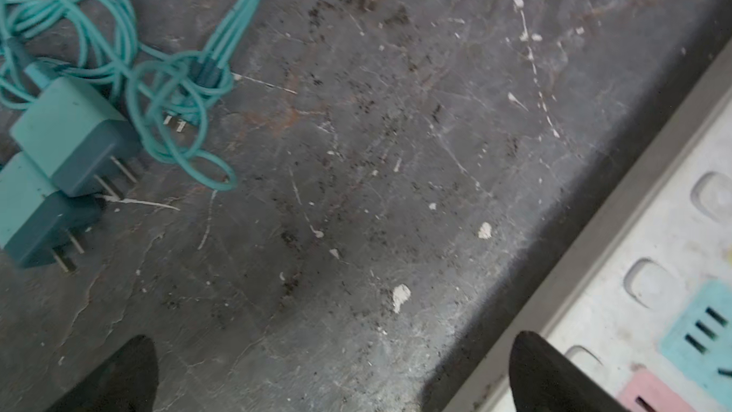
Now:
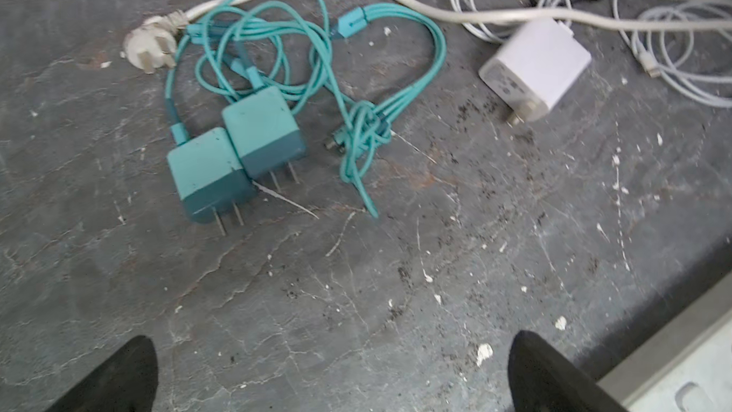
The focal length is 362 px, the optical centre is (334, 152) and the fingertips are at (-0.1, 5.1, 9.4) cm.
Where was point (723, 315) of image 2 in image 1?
[675, 157]
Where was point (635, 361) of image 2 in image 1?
[577, 249]
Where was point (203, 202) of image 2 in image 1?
[26, 245]
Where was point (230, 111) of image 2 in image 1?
[18, 129]
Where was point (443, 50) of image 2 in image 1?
out of view
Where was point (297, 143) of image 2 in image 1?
[108, 138]
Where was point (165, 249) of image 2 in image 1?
[29, 303]
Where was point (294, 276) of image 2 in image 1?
[170, 284]
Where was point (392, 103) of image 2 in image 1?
[219, 41]
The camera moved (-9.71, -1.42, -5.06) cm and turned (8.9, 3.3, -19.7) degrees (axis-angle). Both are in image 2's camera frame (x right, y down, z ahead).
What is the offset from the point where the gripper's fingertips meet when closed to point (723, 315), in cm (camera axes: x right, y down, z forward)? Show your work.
Same point in image 1: (675, 157)
Lens distortion: small
With the camera's turn undone = (675, 157) rotated by (-8.9, -3.3, 19.7) degrees = (619, 322)
Disparity in x = 619 - 723 = -104 px
Pixels from centre = 619 - 334 = 285 px
Depth = (focal length × move right - pixels from centre × move ahead) / disparity = (362 × (-9.71) - 285 × (-5.06)) / (-104) = (-3515.02 - (-1442.1)) / (-104) = -2072.92 / (-104) = 19.9 cm
Right of the camera ≈ 21.4 cm
Down from the camera ≈ 8.4 cm
From the fingertips = (right, down, depth) - fingertips = (21.4, 8.4, 19.9) - (-0.1, 5.1, 9.4) = (21.5, 3.3, 10.5) cm
Between the fingers? no
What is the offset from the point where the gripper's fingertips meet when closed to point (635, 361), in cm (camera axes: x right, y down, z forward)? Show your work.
Same point in image 1: (577, 249)
Lens distortion: small
With the camera's turn undone = (577, 249) rotated by (-8.9, -3.3, 19.7) degrees = (507, 385)
Disparity in x = 507 - 635 = -128 px
Pixels from centre = 507 - 334 = 173 px
Depth = (focal length × move right - pixels from centre × move ahead) / disparity = (362 × (-9.71) - 173 × (-5.06)) / (-128) = (-3515.02 - (-875.38)) / (-128) = -2639.64 / (-128) = 20.6 cm
Right of the camera ≈ 17.1 cm
Down from the camera ≈ 11.1 cm
From the fingertips = (right, down, depth) - fingertips = (17.1, 11.1, 20.6) - (-0.1, 5.1, 9.4) = (17.2, 6.0, 11.2) cm
Between the fingers? no
